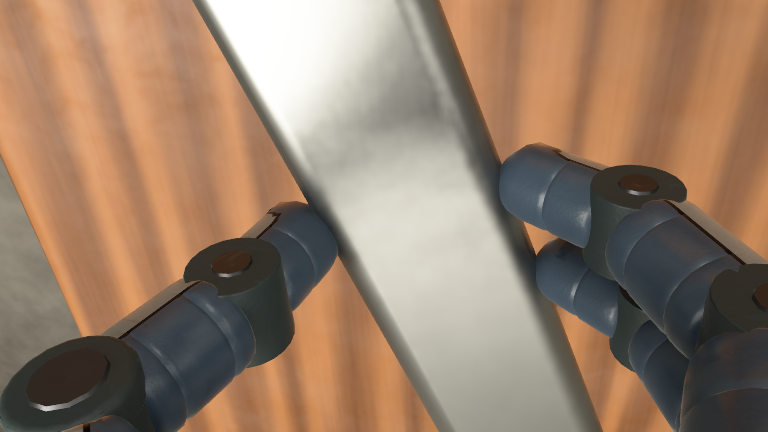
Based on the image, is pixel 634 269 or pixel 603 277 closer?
pixel 634 269

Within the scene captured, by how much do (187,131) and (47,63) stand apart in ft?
0.32

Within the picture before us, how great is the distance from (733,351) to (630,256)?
2.3 cm

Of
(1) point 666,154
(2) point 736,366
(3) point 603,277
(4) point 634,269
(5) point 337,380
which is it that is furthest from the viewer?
(5) point 337,380

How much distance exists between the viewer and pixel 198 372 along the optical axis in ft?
0.29

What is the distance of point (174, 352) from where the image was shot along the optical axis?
0.281 ft

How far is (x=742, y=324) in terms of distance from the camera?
6.7 cm

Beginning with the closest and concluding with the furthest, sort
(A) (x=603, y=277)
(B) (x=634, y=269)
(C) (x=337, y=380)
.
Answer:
(B) (x=634, y=269) < (A) (x=603, y=277) < (C) (x=337, y=380)

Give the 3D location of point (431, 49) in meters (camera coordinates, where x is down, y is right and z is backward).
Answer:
(-0.025, 0.007, -0.095)

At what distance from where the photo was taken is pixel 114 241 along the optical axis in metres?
0.49

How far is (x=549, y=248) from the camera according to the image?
0.12m

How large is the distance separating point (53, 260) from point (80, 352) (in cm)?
47.9

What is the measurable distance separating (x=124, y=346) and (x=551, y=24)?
1.162ft

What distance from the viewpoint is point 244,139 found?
17.11 inches

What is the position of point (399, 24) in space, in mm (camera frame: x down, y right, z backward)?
(-28, 2, -92)

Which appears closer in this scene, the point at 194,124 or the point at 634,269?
the point at 634,269

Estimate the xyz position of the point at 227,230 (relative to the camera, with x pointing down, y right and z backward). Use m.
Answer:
(0.011, -0.120, -0.478)

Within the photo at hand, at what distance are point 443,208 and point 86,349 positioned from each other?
5.9cm

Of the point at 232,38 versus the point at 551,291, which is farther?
the point at 551,291

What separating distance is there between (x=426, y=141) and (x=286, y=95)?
2.4cm

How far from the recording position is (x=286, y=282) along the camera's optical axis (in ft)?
0.34

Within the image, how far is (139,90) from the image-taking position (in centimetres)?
41.8

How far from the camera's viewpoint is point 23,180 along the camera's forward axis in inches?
18.18
